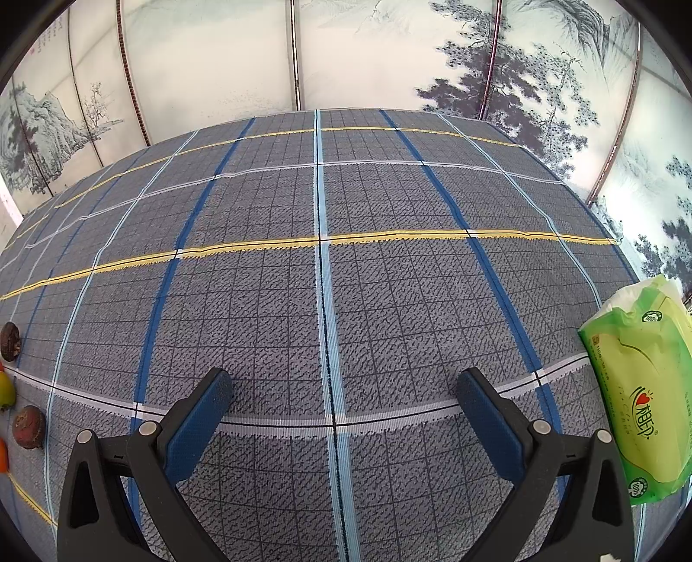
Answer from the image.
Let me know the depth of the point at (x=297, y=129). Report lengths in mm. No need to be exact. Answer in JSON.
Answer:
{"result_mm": 295}
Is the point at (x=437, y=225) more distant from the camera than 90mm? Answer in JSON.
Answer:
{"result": true}
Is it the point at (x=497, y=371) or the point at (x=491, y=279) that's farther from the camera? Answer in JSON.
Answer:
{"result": "point at (x=491, y=279)"}
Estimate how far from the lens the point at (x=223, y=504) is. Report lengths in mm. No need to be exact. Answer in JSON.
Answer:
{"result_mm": 76}
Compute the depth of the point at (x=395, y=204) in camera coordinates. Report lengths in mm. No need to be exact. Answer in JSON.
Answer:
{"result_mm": 189}
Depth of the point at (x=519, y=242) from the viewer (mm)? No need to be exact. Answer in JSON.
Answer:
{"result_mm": 168}
